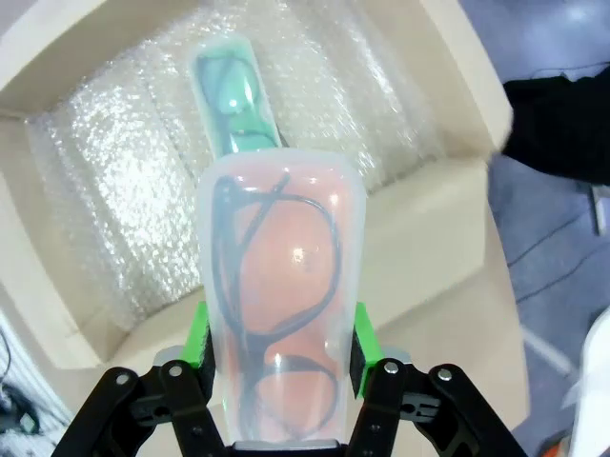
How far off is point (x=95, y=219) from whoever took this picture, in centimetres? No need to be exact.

Roughly 30 centimetres.

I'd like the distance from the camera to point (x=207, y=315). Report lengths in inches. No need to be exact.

Point (x=207, y=315) sits about 5 inches away.

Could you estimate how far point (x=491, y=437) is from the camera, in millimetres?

About 69 millimetres.

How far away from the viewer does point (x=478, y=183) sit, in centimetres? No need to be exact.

Approximately 25 centimetres.

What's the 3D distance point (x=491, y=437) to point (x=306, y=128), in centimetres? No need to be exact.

29 centimetres

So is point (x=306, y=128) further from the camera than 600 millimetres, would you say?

No.

